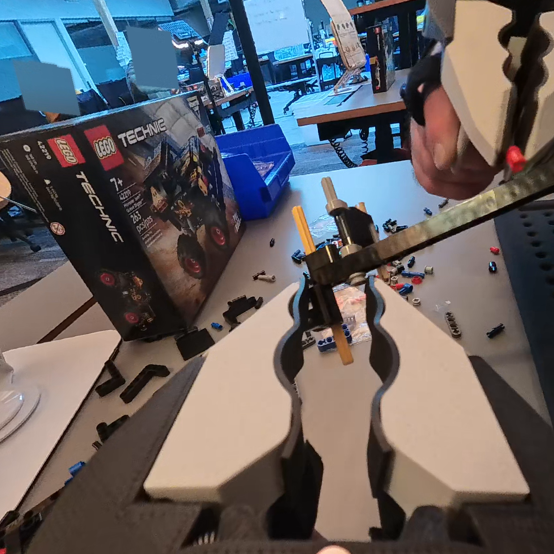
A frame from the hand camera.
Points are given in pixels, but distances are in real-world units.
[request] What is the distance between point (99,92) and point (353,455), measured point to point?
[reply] Just about 444.0 cm.
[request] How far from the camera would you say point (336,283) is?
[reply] Maybe 14.9 cm.
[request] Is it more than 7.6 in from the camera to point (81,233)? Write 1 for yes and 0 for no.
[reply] 1
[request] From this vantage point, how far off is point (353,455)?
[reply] Looks like 21.3 cm.
